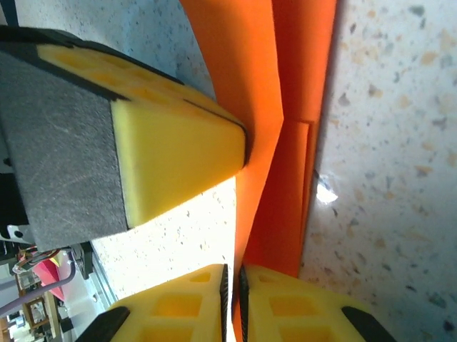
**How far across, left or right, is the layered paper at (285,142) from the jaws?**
1.5 cm to the right

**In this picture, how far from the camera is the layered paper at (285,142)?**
approximately 8.0 cm

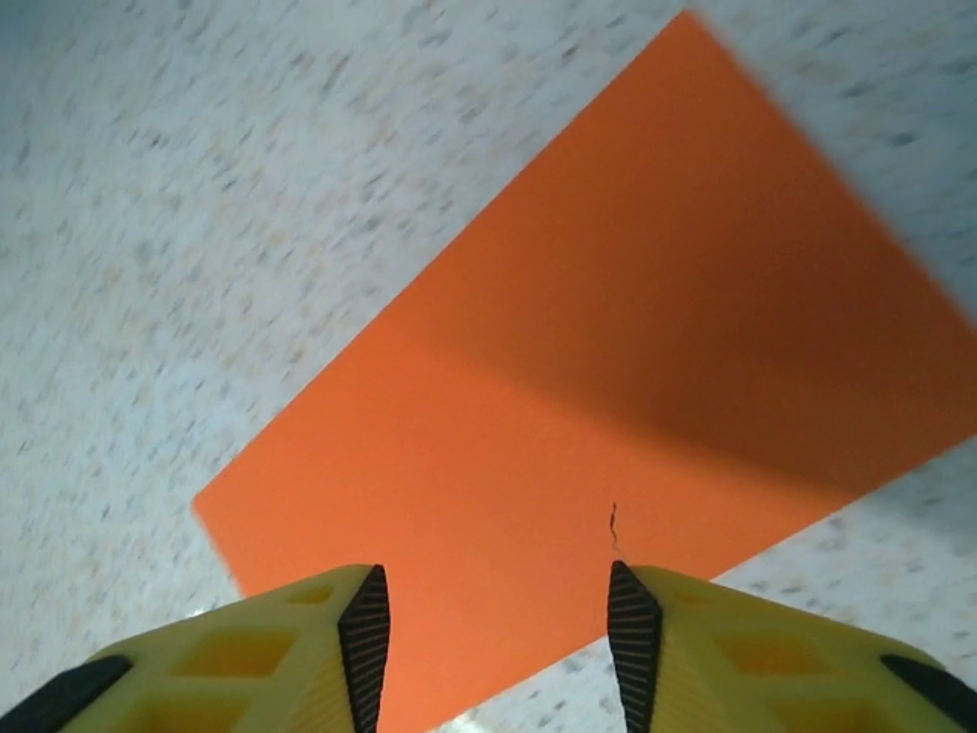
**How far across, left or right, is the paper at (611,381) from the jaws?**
2.5 cm to the right

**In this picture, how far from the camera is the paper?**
approximately 13.1 cm

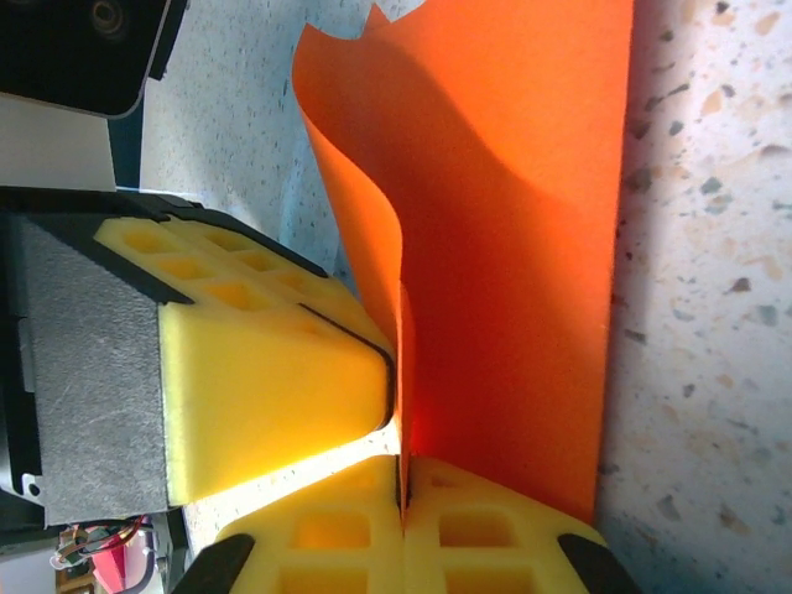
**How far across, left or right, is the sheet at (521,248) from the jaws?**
1.9 cm to the right

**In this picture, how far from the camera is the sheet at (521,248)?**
approximately 8.0 cm

